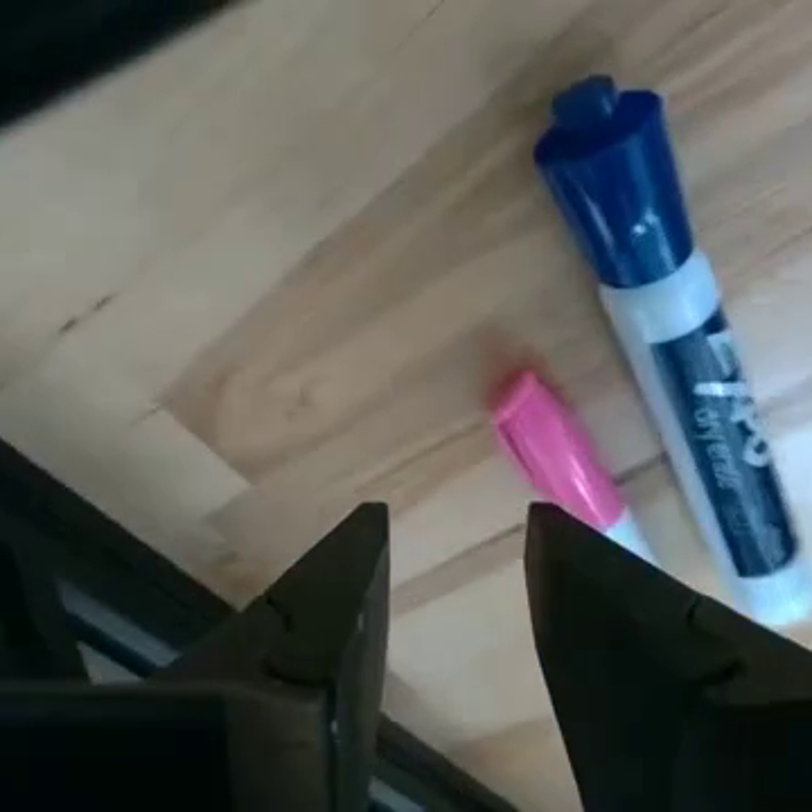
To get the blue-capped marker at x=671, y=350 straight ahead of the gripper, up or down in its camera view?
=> up
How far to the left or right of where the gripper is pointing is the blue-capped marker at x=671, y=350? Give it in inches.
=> right: 1.3
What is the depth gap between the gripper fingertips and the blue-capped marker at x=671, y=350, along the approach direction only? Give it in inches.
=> 0.6
